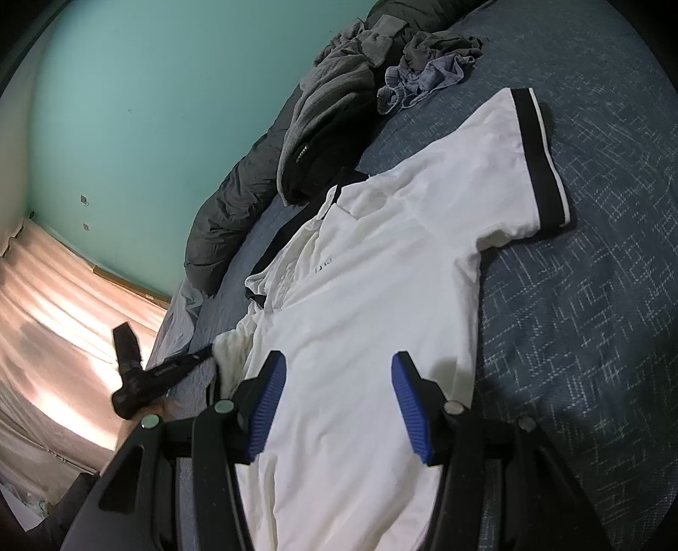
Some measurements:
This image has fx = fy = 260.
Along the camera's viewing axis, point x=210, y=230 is 89 cm out.
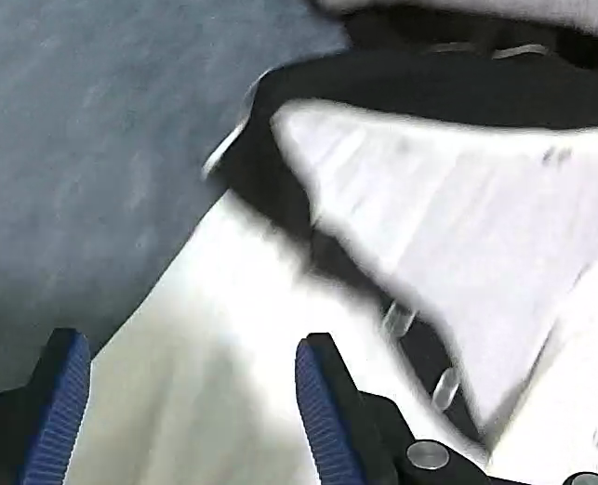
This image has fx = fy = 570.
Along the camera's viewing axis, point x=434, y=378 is 25 cm out.
